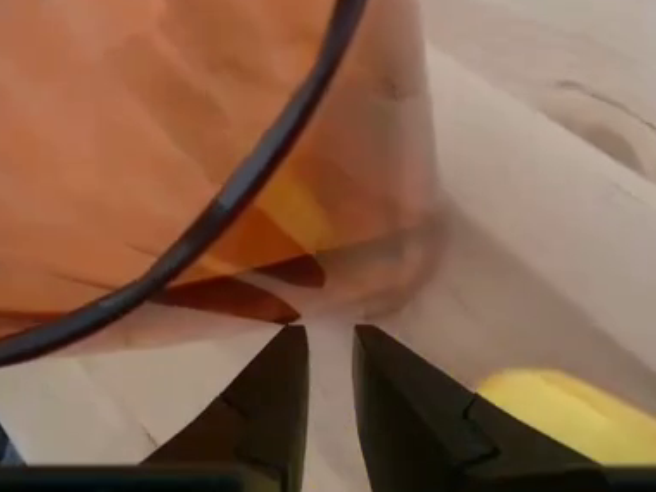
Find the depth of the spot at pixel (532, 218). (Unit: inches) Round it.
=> 7
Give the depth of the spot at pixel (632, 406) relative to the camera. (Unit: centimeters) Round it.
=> 17
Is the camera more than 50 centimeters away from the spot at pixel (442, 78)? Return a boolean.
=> False
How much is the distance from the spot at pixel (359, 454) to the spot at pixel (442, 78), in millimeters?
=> 137
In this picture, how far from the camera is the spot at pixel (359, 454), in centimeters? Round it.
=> 19
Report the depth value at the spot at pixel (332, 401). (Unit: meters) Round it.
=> 0.20
